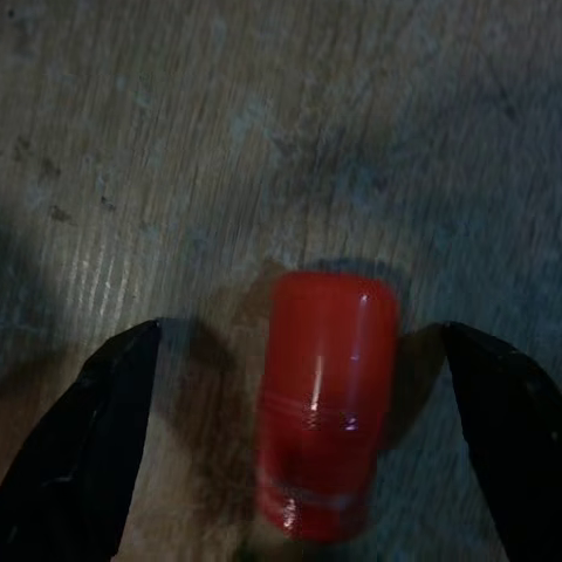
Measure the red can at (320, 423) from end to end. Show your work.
True size ≈ 5.3 cm
Opposite edges: (304, 538), (341, 274)
Apparent size = √((341 - 304)² + (538 - 274)²) = 267 px
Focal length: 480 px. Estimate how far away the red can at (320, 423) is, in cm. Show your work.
Distance from the camera = focal length × true size / apparent size = 480 × 5.3 / 267 = 9.5 cm
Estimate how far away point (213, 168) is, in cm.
11.6
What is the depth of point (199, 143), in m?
0.116
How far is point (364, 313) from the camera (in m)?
0.093
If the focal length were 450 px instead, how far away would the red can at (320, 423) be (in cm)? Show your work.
Distance from the camera = focal length × true size / apparent size = 450 × 5.3 / 267 = 8.9 cm
